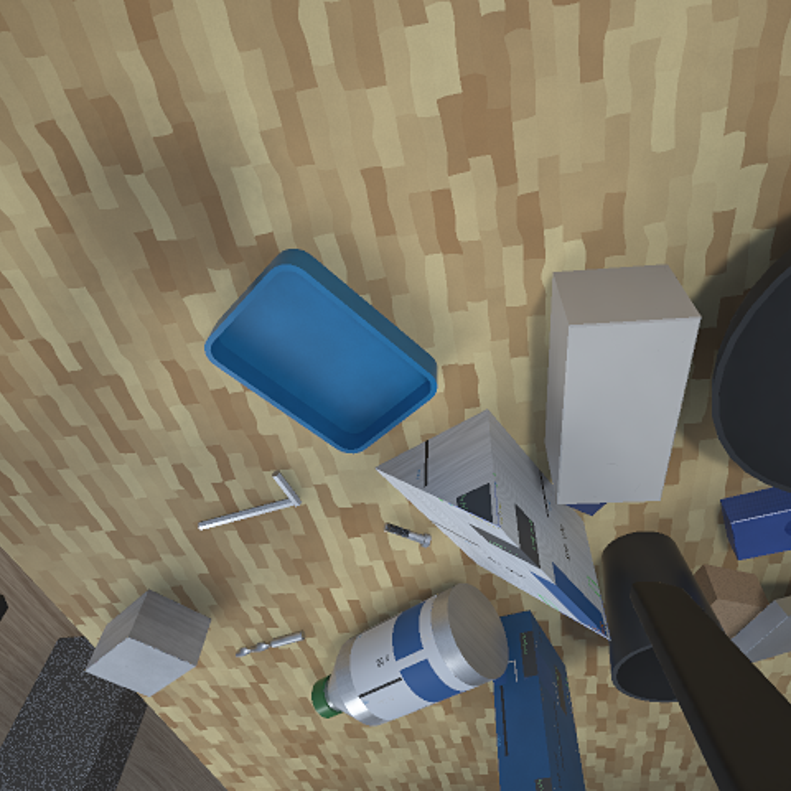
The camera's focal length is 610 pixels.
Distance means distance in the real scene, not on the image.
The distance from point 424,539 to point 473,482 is 11.4 centimeters.
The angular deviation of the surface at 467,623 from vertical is 0 deg.
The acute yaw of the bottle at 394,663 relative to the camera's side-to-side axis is 44 deg.
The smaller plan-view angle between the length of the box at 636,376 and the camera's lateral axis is 83 deg.
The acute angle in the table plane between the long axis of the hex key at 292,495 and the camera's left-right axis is 23 deg.
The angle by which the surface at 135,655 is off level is 0 deg.
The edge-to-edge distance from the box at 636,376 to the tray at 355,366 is 5.9 centimeters.
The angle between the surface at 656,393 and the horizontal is 0 deg.
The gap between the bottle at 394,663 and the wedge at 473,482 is 2.0 centimeters.
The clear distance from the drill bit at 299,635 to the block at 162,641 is 3.9 centimeters.
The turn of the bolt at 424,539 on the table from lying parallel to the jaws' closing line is 26 deg.
